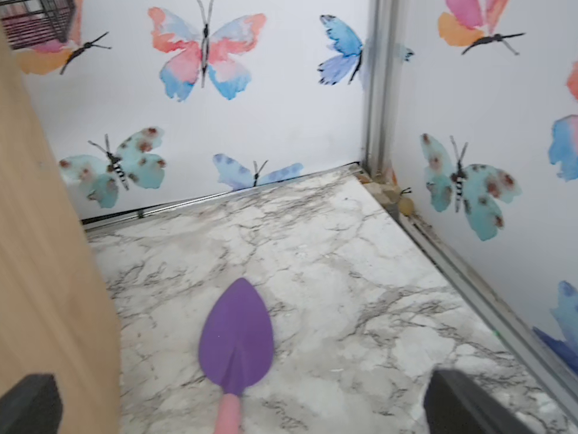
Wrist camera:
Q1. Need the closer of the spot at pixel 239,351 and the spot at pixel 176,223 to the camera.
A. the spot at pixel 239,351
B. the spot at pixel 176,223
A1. A.

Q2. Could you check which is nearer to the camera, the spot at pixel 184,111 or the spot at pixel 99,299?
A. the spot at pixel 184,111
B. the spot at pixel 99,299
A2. B.

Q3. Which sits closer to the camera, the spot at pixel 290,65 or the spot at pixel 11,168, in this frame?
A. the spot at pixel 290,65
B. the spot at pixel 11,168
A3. B.

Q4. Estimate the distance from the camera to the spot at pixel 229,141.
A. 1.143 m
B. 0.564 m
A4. B.

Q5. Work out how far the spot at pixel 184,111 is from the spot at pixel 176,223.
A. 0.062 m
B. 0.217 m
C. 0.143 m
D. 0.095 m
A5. C.

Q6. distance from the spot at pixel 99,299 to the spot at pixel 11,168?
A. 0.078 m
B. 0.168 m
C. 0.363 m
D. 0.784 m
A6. B.

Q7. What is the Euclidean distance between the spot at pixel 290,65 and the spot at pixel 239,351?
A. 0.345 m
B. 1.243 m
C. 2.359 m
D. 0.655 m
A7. A.

